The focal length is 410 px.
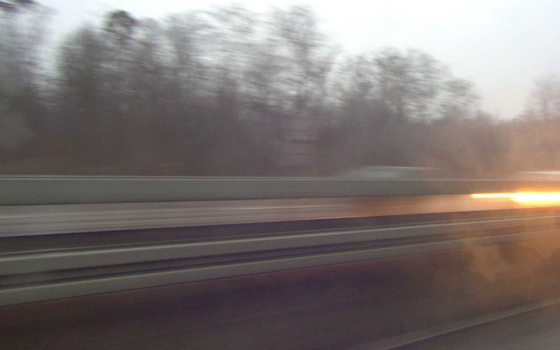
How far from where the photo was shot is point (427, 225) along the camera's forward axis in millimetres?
4687

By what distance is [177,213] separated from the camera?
12.1 feet

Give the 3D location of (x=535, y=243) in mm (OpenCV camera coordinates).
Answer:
(4066, 1041, 6323)

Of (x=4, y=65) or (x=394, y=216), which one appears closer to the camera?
(x=394, y=216)

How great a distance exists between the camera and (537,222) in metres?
5.88

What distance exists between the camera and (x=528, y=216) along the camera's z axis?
5904 mm

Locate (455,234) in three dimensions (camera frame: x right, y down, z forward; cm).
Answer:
(221, 72, 503)

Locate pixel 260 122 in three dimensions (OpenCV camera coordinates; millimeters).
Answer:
(-1498, -3955, 31683)

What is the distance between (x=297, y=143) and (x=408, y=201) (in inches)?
638

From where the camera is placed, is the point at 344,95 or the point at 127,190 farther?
the point at 344,95

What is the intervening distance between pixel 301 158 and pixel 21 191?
18.0m

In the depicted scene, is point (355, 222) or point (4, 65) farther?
point (4, 65)

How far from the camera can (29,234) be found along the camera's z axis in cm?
350

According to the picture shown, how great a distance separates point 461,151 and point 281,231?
44.5m

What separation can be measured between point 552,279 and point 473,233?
0.97 metres

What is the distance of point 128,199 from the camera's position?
10.5 feet

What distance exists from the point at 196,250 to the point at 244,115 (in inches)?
1500

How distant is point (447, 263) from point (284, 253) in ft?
8.12

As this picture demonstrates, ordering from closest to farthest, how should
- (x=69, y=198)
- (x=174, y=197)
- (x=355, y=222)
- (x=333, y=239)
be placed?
(x=69, y=198), (x=174, y=197), (x=333, y=239), (x=355, y=222)

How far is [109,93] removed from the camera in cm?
298

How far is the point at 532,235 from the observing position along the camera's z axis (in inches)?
226

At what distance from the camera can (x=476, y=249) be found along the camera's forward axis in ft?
20.8

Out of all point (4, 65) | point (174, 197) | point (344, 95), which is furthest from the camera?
point (344, 95)
